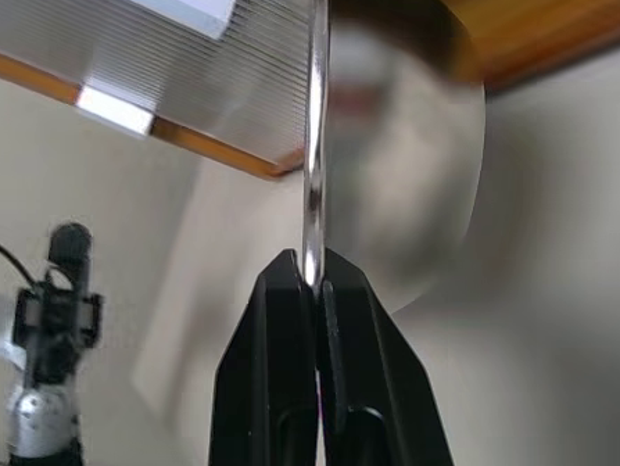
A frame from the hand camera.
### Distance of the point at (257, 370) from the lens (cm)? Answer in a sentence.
The camera is 7.4 centimetres from the point at (257, 370).

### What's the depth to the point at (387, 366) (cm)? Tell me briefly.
7.5 centimetres, roughly.

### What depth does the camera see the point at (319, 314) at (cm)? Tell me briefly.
About 8.5 centimetres from the camera.

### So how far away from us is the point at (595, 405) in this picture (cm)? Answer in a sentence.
Its depth is about 18.2 centimetres.

